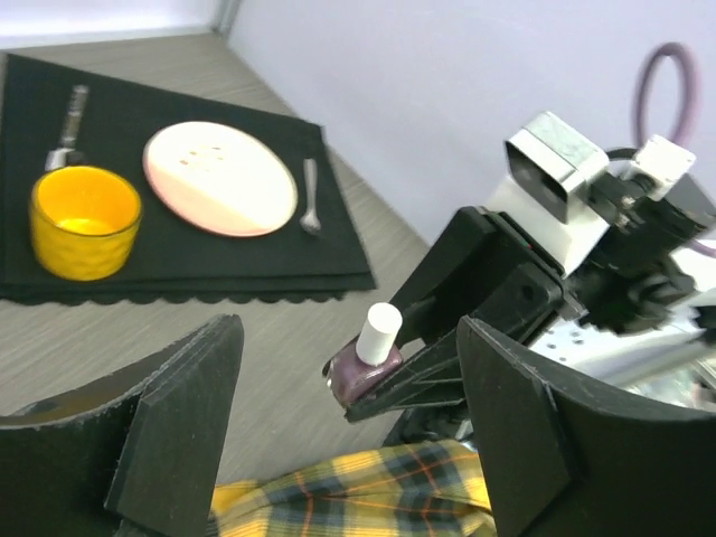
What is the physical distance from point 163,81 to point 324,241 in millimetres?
363

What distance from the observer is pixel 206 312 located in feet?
1.668

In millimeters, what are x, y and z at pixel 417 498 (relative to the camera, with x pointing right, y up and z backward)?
(61, -234, -449)

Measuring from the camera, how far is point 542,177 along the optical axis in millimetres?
199

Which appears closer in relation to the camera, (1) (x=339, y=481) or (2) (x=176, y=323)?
(1) (x=339, y=481)

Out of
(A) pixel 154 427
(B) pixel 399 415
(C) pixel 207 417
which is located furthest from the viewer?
(B) pixel 399 415

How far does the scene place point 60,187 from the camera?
422 mm

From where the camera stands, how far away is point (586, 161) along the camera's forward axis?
0.606 ft

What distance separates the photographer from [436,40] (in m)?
0.684

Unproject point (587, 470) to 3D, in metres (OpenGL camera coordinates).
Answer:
(0.035, -0.030, -0.066)

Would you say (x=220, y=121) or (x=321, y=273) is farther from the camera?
(x=220, y=121)

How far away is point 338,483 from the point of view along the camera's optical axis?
0.428 m

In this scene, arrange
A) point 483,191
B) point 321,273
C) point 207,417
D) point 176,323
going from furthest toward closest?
point 483,191 > point 321,273 > point 176,323 > point 207,417

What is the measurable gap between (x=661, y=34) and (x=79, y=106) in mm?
746

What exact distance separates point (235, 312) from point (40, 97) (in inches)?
14.34

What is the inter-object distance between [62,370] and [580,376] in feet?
1.481

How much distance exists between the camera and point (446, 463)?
1.583ft

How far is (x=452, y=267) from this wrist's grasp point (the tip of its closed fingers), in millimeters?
101

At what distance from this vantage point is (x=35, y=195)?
15.19 inches

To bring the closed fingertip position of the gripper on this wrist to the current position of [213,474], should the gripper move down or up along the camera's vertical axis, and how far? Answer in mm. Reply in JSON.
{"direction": "down", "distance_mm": 36}

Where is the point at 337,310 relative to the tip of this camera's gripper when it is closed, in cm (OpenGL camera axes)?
(-2.7, -3.7, -46.2)

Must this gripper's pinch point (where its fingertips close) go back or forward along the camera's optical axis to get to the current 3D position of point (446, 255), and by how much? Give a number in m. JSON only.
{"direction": "forward", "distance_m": 0.087}

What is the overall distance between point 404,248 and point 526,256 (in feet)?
1.800

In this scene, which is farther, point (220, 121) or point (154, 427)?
point (220, 121)

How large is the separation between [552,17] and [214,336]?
0.673 m

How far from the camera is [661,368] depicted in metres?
0.737

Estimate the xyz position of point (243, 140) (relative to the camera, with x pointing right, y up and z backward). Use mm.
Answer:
(-180, 203, -680)
